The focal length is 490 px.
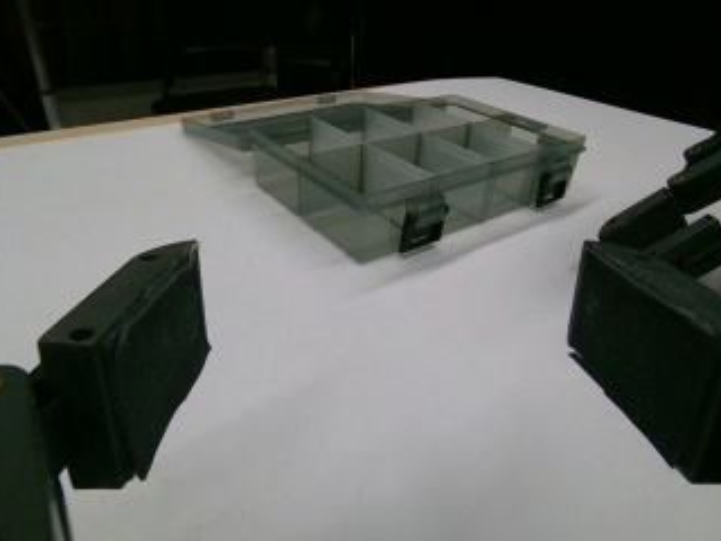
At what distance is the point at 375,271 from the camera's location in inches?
10.23

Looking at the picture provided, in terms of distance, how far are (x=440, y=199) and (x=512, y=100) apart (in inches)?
15.49

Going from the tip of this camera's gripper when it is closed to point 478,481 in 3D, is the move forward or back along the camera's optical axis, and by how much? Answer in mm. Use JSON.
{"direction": "forward", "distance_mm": 47}

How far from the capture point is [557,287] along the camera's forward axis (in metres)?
0.257

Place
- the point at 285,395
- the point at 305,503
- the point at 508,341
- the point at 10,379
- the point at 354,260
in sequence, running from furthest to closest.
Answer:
the point at 354,260 > the point at 508,341 > the point at 285,395 > the point at 305,503 > the point at 10,379

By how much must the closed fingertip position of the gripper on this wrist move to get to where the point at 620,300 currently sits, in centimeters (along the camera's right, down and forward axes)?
(4.0, 0.4, -2.0)

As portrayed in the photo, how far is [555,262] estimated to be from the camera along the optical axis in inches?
10.90

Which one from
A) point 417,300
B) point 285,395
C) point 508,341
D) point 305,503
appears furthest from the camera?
point 417,300

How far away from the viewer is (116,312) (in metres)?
0.072

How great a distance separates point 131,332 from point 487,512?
0.411 ft

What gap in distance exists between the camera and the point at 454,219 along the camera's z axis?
0.296 meters

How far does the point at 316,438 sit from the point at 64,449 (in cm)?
11.0

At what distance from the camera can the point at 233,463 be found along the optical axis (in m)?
0.159

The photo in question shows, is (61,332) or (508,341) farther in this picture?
(508,341)

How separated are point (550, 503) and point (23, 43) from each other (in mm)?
1944

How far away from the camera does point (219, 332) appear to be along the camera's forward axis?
0.213m

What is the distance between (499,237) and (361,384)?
0.150 m

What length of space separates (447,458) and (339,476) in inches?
1.47

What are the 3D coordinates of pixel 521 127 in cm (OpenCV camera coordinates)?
(11.5, -10.2, 34.9)

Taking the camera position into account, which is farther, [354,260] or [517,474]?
[354,260]

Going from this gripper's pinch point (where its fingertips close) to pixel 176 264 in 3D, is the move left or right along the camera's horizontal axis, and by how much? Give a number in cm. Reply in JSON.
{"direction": "left", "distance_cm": 4.3}

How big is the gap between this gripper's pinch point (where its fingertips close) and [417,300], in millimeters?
130

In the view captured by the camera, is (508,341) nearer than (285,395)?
No

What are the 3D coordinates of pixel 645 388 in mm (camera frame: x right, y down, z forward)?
(50, 21, 86)

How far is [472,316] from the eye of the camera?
0.232 metres

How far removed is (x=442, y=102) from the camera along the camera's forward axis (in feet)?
1.348

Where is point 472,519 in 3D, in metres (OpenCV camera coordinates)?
(0.034, 0.076, 0.148)
